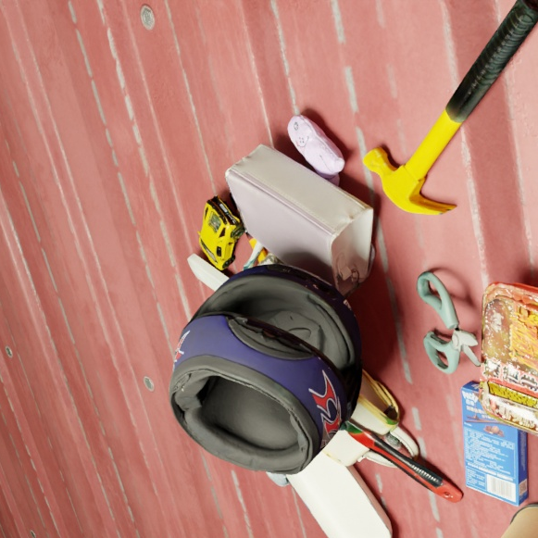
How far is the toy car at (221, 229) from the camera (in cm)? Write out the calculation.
Opposite edges: (219, 196), (219, 270)
True size parallel to the image plane ≈ 11.7 cm
Size in pixels = 270 - 196 = 74 px
Focal length ≈ 850 px
Distance = focal length × true size / size in pixels = 850 × 11.7 / 74 = 134.4 cm
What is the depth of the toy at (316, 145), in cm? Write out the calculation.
Opposite edges: (288, 122), (339, 181)
True size parallel to the image plane ≈ 10.4 cm
Size in pixels = √((339 - 288)² + (181 - 122)²) = 78 px
Distance = focal length × true size / size in pixels = 850 × 10.4 / 78 = 113.3 cm
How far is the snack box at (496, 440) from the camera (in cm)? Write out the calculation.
Opposite edges: (476, 381), (481, 492)
True size parallel to the image plane ≈ 14.7 cm
Size in pixels = √((481 - 476)² + (492 - 381)²) = 111 px
Distance = focal length × true size / size in pixels = 850 × 14.7 / 111 = 112.6 cm
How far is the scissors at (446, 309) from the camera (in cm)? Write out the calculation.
Opposite edges: (428, 270), (453, 372)
True size parallel to the image plane ≈ 13.0 cm
Size in pixels = √((453 - 428)² + (372 - 270)²) = 105 px
Distance = focal length × true size / size in pixels = 850 × 13.0 / 105 = 105.2 cm
